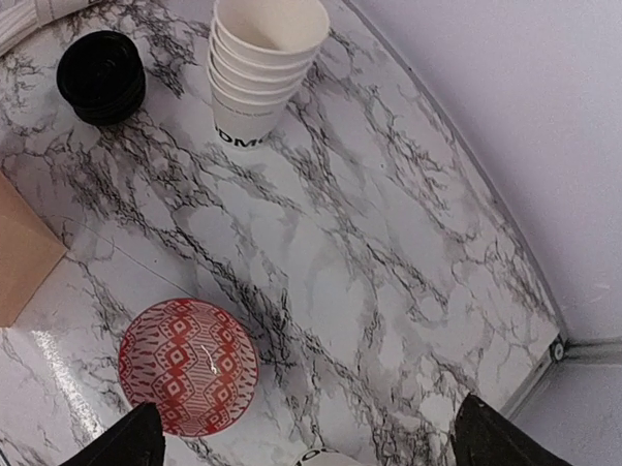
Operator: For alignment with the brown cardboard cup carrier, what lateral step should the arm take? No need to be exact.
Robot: Left by 24cm
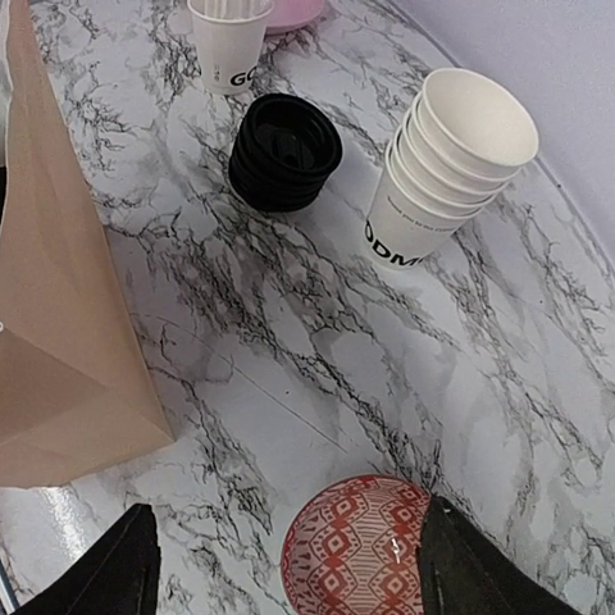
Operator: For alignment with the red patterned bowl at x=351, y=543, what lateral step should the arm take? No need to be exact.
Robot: Right by 5cm
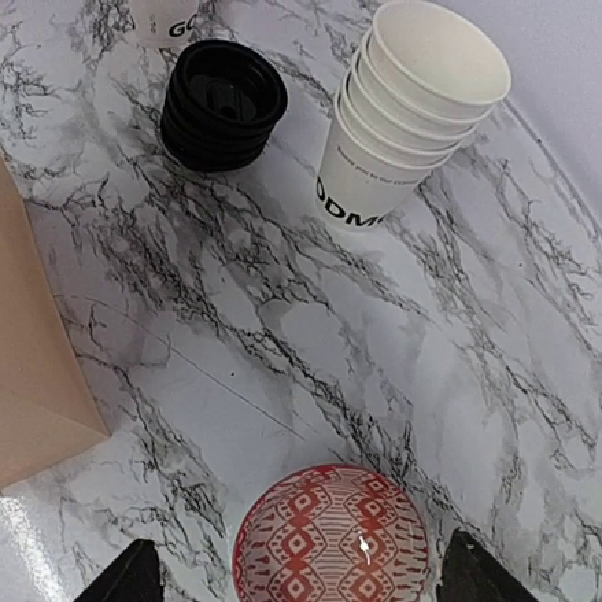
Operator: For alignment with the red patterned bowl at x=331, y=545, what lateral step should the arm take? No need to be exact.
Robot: Right by 2cm
